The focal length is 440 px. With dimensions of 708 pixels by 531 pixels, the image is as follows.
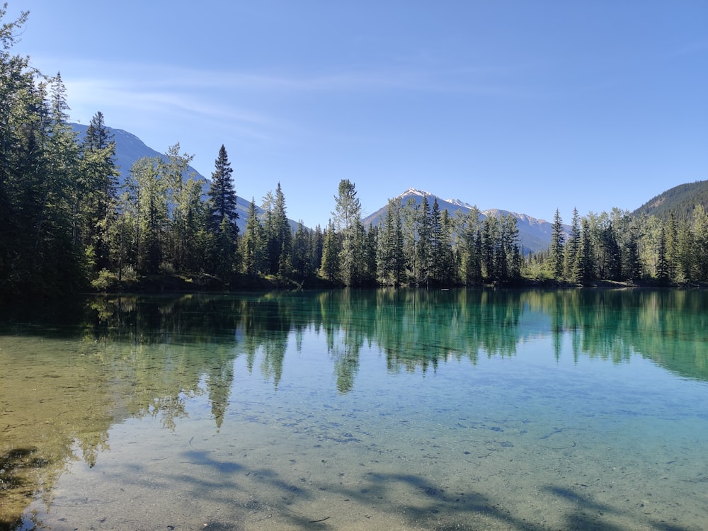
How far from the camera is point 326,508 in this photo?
536cm

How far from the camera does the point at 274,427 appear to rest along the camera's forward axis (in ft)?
27.6

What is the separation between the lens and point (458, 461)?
22.8 feet

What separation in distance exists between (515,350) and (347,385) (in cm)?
943

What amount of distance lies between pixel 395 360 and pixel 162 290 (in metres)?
46.1

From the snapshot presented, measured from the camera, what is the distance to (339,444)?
24.8 feet

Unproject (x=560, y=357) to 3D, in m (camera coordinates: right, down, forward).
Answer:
(7.95, 3.53, 17.08)

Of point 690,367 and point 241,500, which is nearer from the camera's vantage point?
point 241,500

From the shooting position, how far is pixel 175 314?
93.7ft

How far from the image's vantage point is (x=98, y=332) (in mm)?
19734

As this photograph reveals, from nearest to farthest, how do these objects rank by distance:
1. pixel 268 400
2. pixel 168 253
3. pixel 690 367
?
1. pixel 268 400
2. pixel 690 367
3. pixel 168 253

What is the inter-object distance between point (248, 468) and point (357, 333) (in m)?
16.3

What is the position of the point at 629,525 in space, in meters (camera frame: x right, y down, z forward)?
(3.22, 3.04, 5.19)

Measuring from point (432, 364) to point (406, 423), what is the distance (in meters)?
6.32

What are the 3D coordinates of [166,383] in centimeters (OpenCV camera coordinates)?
(-479, 302, 1135)

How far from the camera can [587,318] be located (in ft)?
105

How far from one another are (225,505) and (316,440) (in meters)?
2.56

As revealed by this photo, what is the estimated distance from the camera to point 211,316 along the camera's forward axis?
2852 cm

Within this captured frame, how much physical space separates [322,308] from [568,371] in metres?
25.7

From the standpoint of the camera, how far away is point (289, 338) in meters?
20.7

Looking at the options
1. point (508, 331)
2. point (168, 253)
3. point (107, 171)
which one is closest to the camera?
point (508, 331)

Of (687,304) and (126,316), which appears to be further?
(687,304)

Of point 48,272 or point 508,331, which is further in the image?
point 48,272
